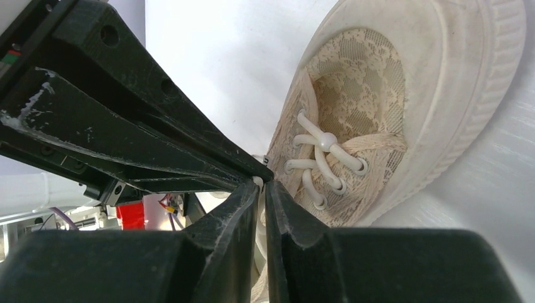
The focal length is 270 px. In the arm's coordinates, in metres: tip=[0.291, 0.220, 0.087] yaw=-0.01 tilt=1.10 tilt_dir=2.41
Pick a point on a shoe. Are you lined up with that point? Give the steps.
Shoe: pixel (409, 63)
Going straight down, the gripper lands at: (353, 161)
Offset right in the image ≈ 0.060 m
Offset up in the image ≈ 0.062 m
Image right, in the arm's axes = (cos(yaw), sin(yaw)) = (cos(-0.01), sin(-0.01)) = (1.000, -0.010)
Image up, in the arm's axes = (-sin(yaw), cos(yaw)) = (0.010, 1.000)
Move = offset right × image right + offset up × image up = 0.060 × (1.000, -0.010) + 0.062 × (0.010, 1.000) = (0.061, 0.061) m
New position = tip + move = (0.291, 0.220) + (0.061, 0.061) = (0.352, 0.281) m
Distance to move = √(0.061² + 0.061²) = 0.086 m
Lined up (within 0.02 m)? 0.086 ≥ 0.02, so no
